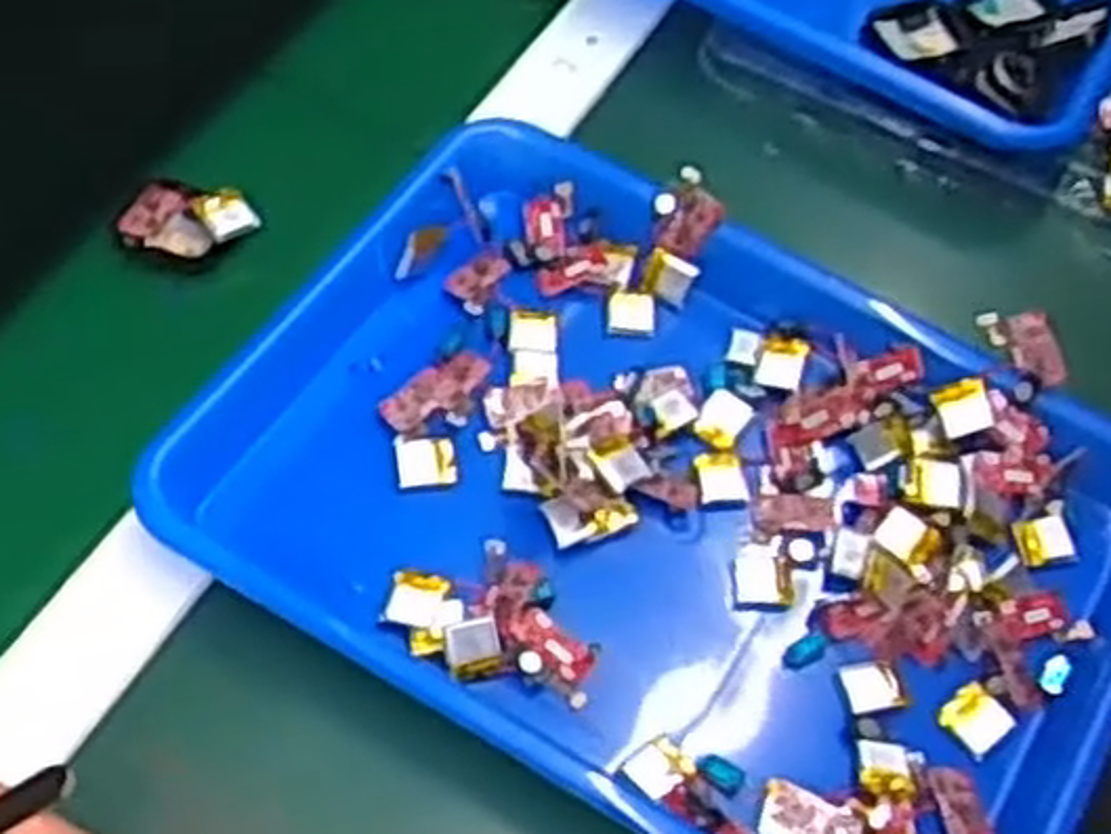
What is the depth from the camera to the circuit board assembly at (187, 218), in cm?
62.6
